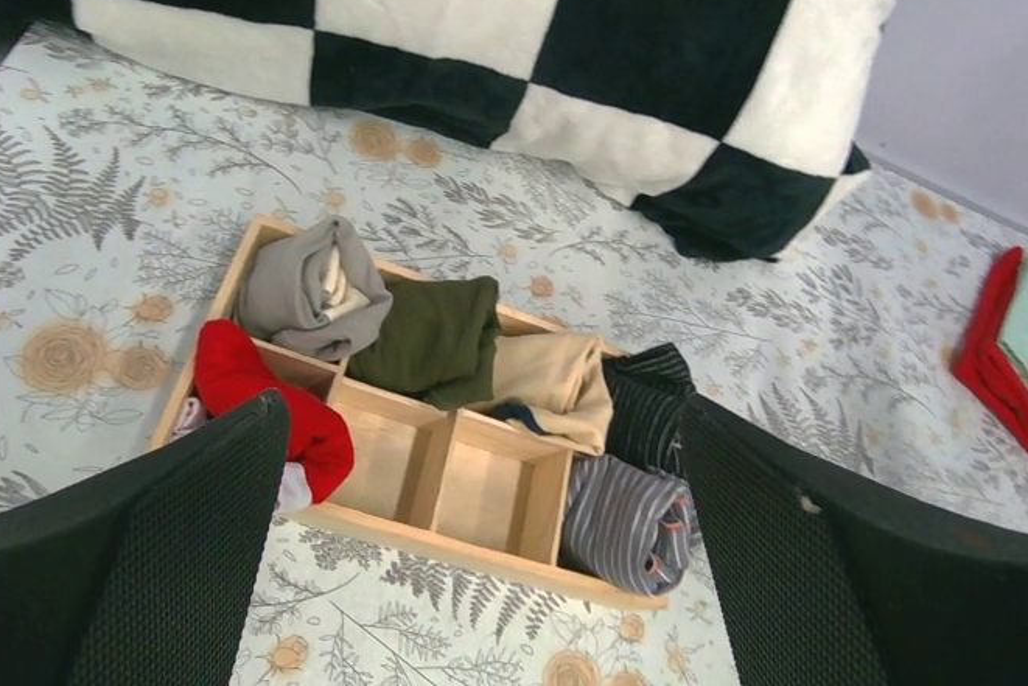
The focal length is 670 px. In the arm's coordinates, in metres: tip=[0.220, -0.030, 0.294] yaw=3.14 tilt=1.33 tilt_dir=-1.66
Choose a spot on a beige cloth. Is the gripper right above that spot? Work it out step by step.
Beige cloth: pixel (545, 363)
Where the gripper would land: (324, 548)
Gap right in the picture ≈ 0.115 m
Gap up in the picture ≈ 0.107 m
Picture right, in the arm's axes = (cos(yaw), sin(yaw)) = (cos(3.14), sin(3.14)) = (-1.000, 0.002)
Picture up, in the arm's axes = (-sin(yaw), cos(yaw)) = (-0.002, -1.000)
Move = gap right * picture right + gap up * picture up = 0.115 * (-1.000, 0.002) + 0.107 * (-0.002, -1.000) = (-0.115, -0.107) m
Goal = tip + move = (0.220, -0.030) + (-0.115, -0.107) = (0.105, -0.137) m
Length of the move = sqrt((-0.115)^2 + (-0.107)^2) = 0.157 m
Lined up (within 0.02 m)? 0.157 >= 0.02, so no
